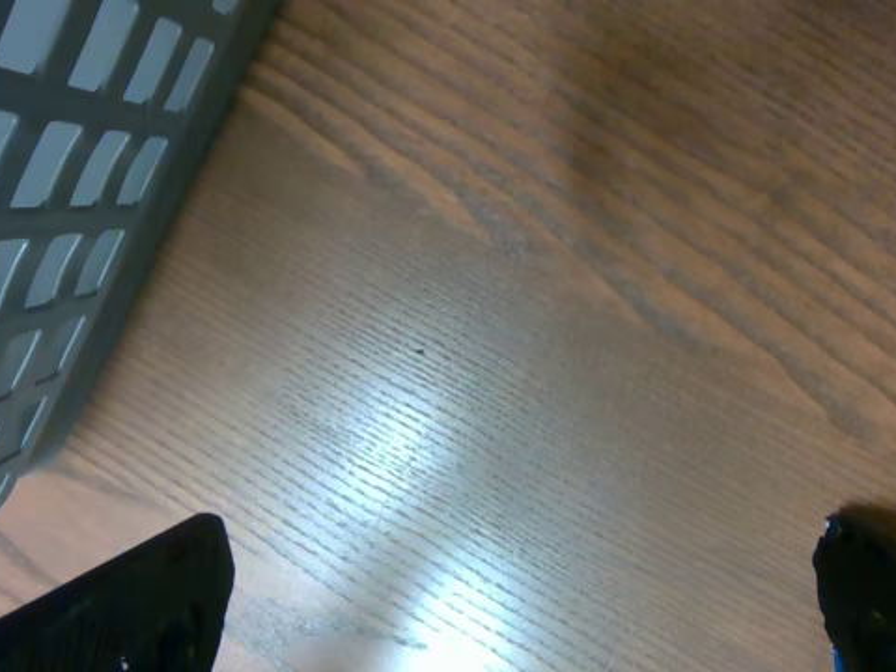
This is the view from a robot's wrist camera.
Before approaching the grey slatted plastic basket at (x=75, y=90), the arm must first move 112 mm left and 61 mm up.
The fingertips would draw level with the grey slatted plastic basket after a forward move of 94 mm.
